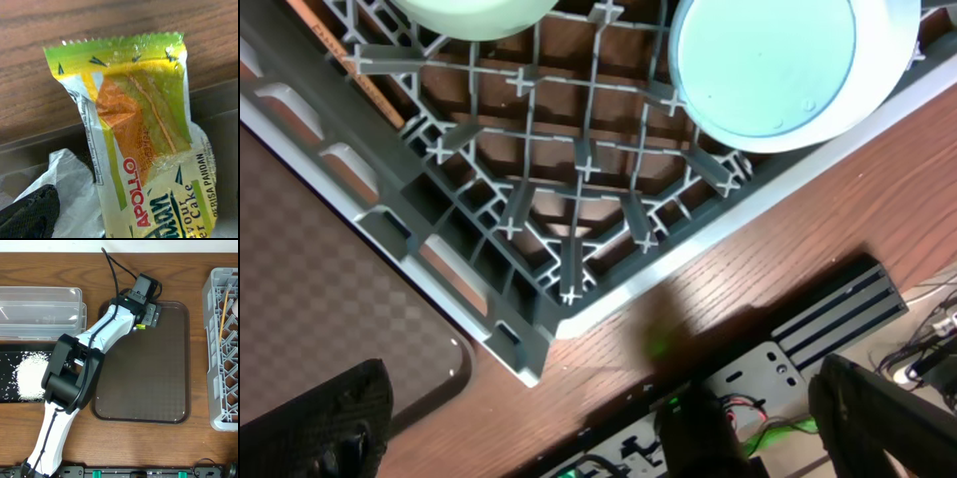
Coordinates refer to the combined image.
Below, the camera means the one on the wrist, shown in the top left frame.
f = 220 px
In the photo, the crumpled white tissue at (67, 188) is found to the left of the gripper.
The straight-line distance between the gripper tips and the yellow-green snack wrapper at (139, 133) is 3.0 centimeters.
